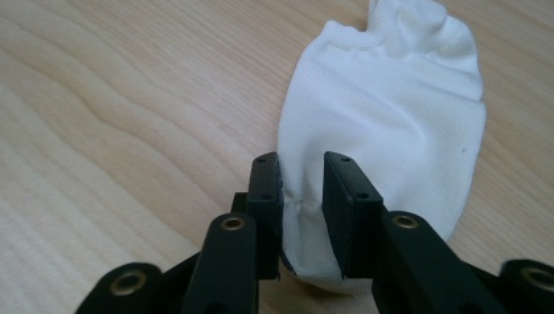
From where the picture was taken, the surface at <385, 48> is about 15 cm away.
The distance from the camera to the surface at <526, 142> comes out to 14 cm.
Of the surface at <454, 209> and the surface at <119, 74>, the shallower in depth is the surface at <454, 209>.
Along the camera's viewing axis, the surface at <447, 168> is 11 cm out.
The vector from the surface at <454, 209> to the surface at <119, 74> has a length of 15 cm.
The distance between the lens and the surface at <392, 130> is 12 cm.
